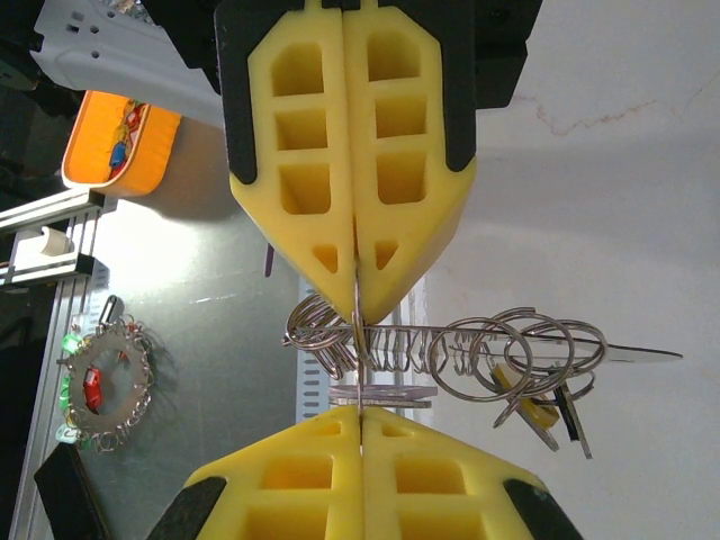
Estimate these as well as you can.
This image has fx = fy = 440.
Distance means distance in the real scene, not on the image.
distance the point at (429,200) to the point at (241,469): 6.0 centimetres
the point at (676,72) distance to camera: 38.3 centimetres
direct distance the point at (317,421)–the point at (645,147): 41.4 centimetres
the point at (241,469) vs the point at (619,469) nearer: the point at (241,469)
the point at (429,200) vs the point at (645,147) closest: the point at (429,200)
the point at (147,281) distance to camera: 60.5 centimetres
distance from the point at (147,281) to the point at (676,72): 63.8 centimetres
